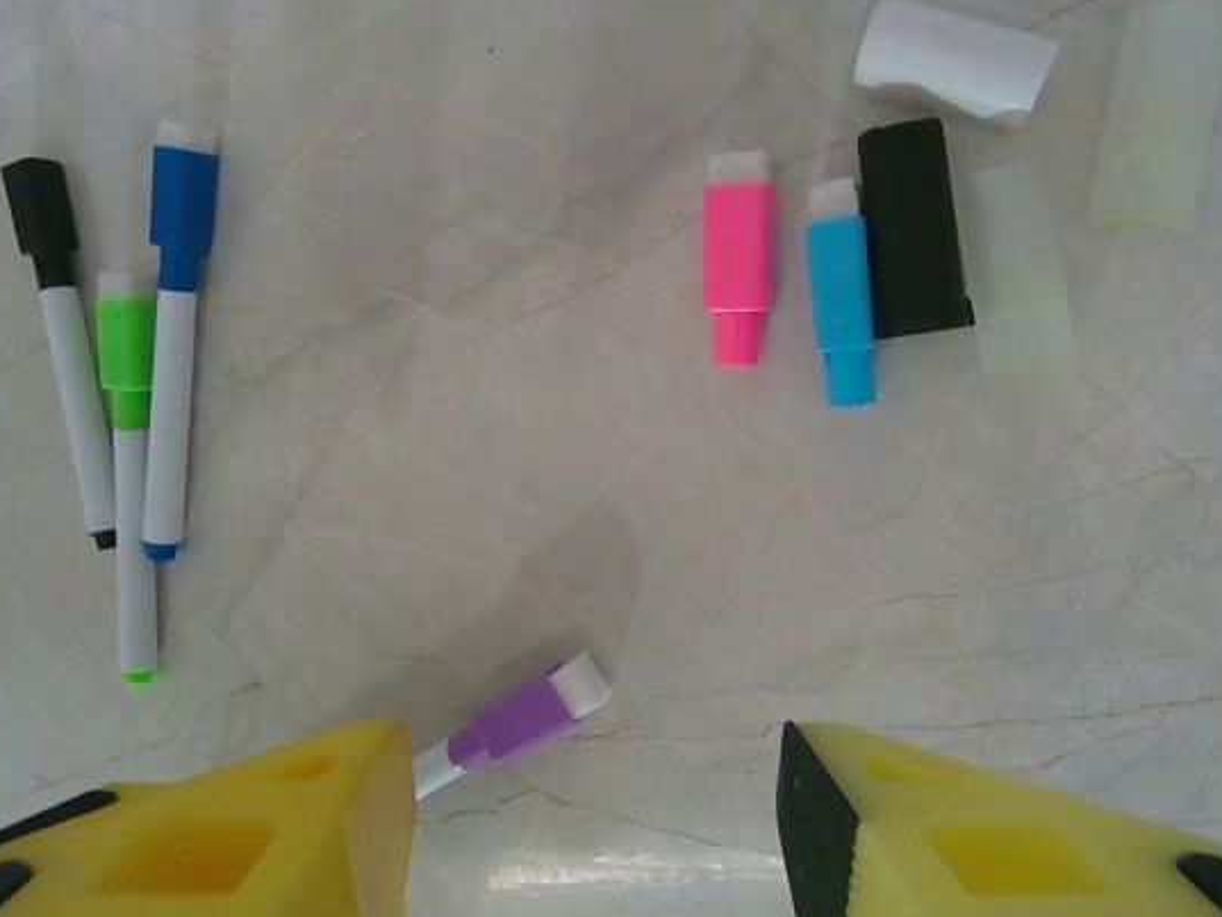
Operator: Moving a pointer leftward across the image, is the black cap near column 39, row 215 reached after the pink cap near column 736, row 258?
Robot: yes
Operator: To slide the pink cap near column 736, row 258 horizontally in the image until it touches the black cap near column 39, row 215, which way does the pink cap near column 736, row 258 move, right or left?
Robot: left
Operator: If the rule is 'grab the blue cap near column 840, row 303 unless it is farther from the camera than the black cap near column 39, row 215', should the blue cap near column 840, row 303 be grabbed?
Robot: yes
